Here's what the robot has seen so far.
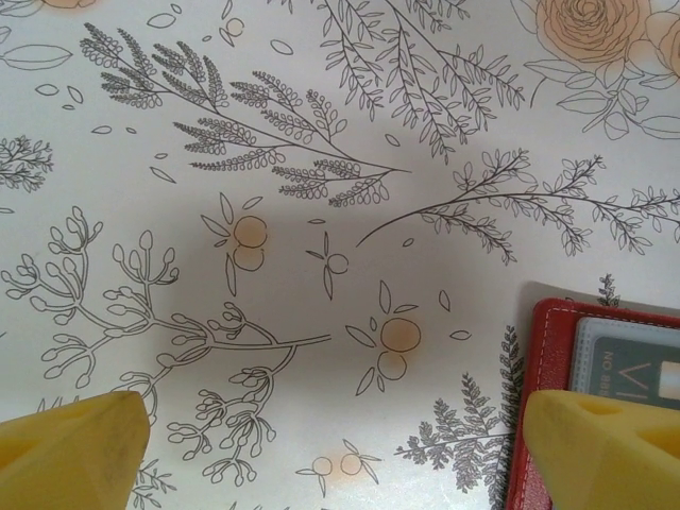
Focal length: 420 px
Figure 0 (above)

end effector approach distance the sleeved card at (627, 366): 0.029 m
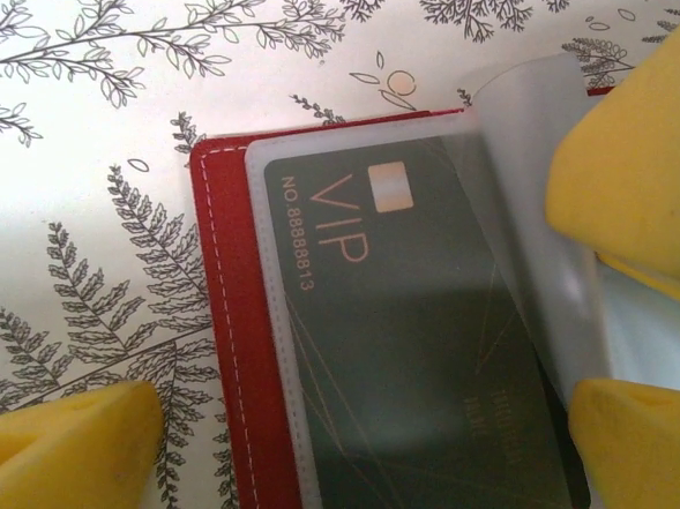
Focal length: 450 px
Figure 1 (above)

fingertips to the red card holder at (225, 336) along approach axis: 0.006 m
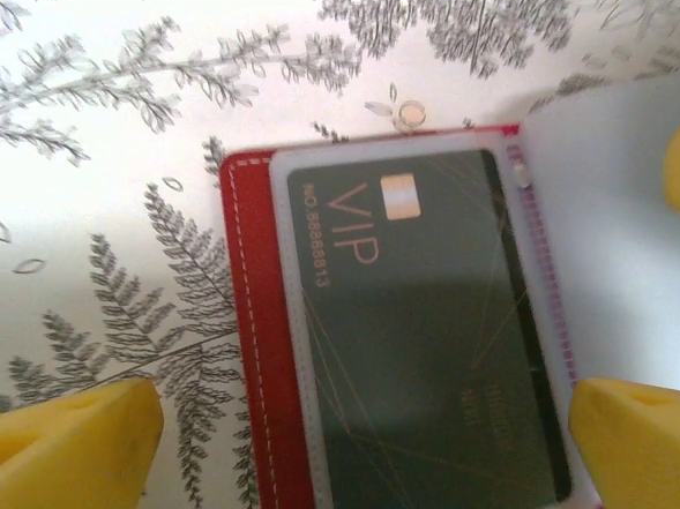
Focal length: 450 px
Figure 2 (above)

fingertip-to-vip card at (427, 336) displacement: 0.011 m right, 0.004 m up and 0.014 m forward
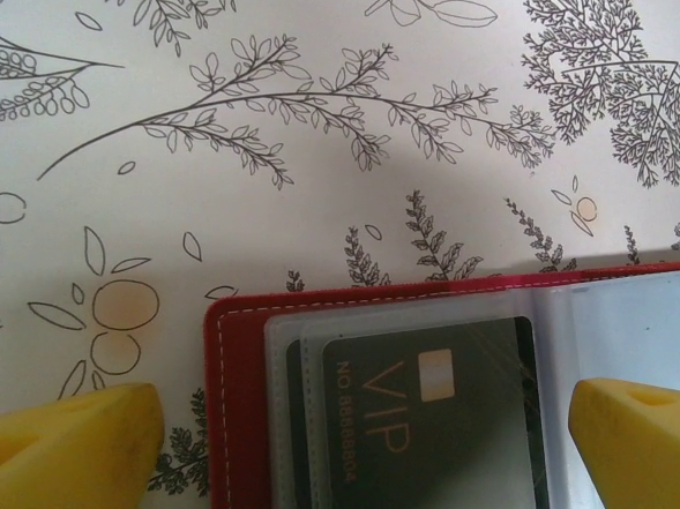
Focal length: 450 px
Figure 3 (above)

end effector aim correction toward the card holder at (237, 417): 0.029 m left and 0.001 m down
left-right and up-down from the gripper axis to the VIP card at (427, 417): 0.010 m right and 0.009 m down
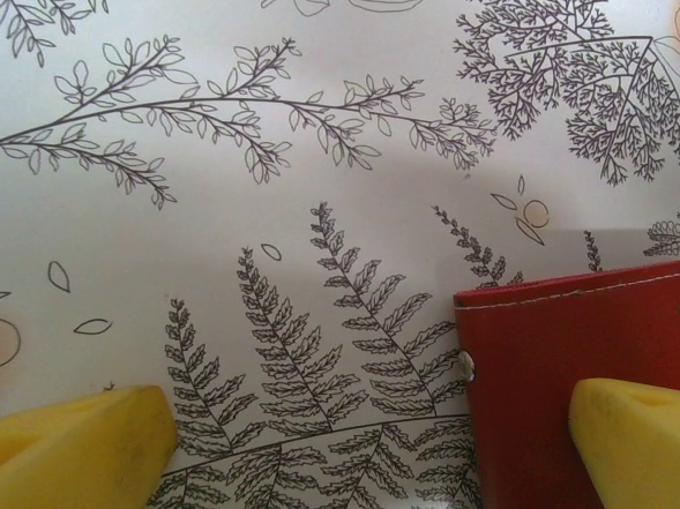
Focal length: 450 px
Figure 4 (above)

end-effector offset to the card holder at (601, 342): 0.049 m right, 0.006 m up and 0.010 m forward
